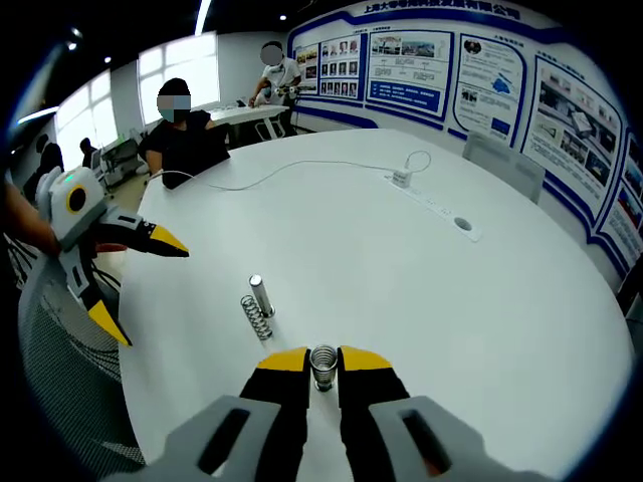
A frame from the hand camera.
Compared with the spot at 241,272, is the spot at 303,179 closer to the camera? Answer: No.
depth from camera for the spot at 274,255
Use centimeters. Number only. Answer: 28.0
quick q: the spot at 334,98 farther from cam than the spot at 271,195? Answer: Yes.
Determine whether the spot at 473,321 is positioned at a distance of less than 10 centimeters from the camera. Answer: No.
